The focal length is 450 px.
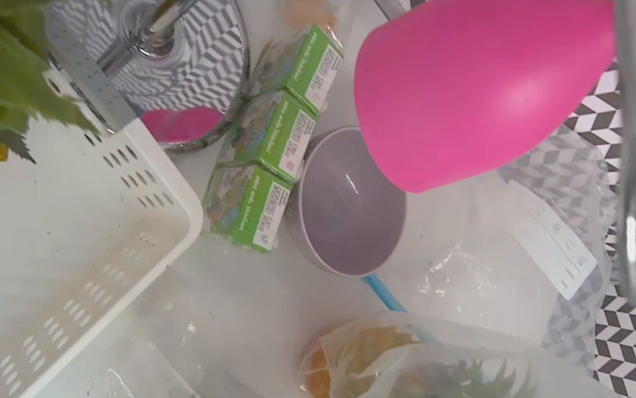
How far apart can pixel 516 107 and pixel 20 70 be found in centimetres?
18.2

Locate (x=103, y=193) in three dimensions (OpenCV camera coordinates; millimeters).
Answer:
(-147, 0, 326)

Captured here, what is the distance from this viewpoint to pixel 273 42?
1.271ft

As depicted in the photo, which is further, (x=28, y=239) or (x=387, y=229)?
(x=387, y=229)

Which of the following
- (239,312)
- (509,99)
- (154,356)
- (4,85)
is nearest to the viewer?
(4,85)

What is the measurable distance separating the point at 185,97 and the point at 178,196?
101 millimetres

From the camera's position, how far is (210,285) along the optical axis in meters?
0.374

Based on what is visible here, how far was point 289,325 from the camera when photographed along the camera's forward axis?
41.1 centimetres

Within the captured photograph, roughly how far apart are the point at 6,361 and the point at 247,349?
175 millimetres

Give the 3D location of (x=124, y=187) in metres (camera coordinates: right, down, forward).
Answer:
(-0.127, -0.004, 0.314)

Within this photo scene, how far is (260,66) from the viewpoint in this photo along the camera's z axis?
1.248ft

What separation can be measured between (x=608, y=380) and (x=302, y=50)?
2.181 feet

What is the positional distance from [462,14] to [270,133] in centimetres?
15.3

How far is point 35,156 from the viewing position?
0.308 m

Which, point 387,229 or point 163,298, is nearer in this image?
point 163,298

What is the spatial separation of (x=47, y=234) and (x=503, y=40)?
28.9 centimetres

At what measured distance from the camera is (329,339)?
377mm

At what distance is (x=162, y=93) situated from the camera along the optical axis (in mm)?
342

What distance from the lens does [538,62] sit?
0.195 m

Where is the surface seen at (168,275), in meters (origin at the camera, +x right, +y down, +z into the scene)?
(-0.115, 0.058, 0.356)

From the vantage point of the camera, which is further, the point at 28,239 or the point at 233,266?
the point at 233,266

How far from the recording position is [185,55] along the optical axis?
0.353 m

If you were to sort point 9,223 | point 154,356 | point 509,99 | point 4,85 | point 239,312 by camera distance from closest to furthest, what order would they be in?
point 4,85 → point 509,99 → point 9,223 → point 154,356 → point 239,312
